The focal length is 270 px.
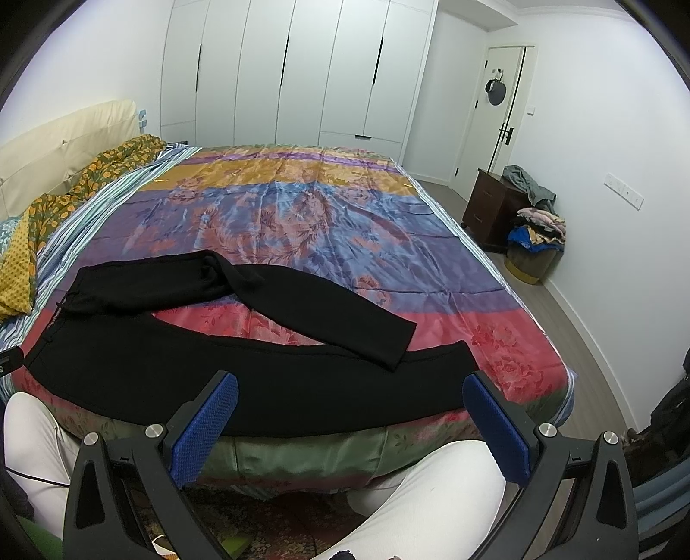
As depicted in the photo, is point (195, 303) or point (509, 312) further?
point (509, 312)

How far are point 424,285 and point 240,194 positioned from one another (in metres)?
0.711

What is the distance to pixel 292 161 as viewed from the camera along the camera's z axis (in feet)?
3.948

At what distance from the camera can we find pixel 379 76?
168.9 centimetres

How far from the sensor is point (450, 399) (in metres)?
0.381

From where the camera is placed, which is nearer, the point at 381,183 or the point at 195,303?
the point at 195,303

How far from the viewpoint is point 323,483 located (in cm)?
34.4

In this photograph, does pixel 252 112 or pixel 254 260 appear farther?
pixel 252 112

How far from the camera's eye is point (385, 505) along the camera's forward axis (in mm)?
267

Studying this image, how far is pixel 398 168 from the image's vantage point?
1.506m

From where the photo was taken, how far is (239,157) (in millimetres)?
1215

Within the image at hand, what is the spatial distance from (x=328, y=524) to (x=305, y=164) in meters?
1.443

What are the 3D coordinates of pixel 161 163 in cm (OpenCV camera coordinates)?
(-105.7, -75.3, 106.9)

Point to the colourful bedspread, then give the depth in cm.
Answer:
(302, 216), 76.9 cm

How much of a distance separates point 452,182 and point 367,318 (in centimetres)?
303.4

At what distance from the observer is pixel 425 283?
622 millimetres

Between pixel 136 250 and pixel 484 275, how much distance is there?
0.986 metres

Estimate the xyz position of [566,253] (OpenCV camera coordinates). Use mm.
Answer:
(1542, -318, 1440)
